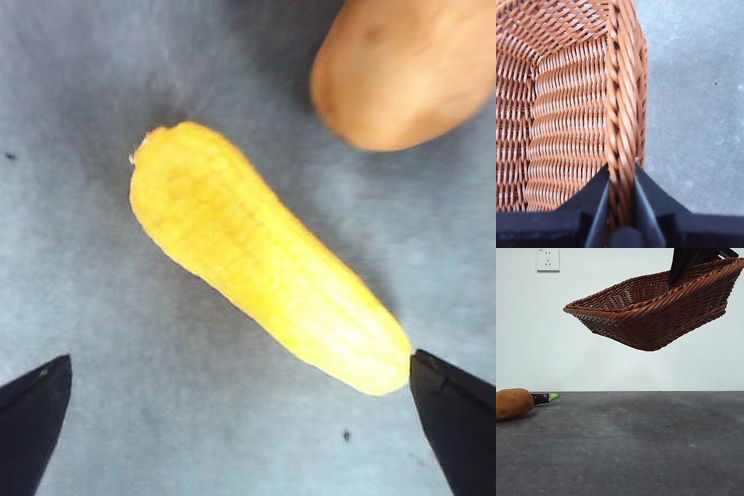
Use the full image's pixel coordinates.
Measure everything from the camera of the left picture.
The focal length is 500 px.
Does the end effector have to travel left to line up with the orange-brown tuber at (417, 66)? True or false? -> False.
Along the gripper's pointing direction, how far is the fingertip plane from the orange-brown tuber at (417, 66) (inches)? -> 2.0 inches more.
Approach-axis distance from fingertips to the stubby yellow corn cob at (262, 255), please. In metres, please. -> About 0.046 metres, forward only.
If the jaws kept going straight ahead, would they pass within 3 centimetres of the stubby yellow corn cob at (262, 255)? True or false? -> True.
